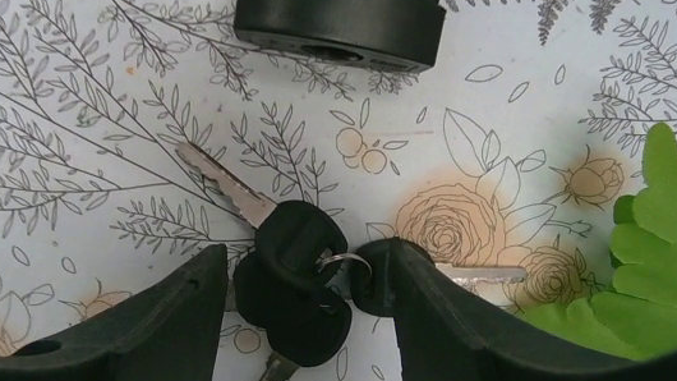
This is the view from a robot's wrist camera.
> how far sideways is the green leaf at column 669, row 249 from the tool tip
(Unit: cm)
Around 10.4 cm to the right.
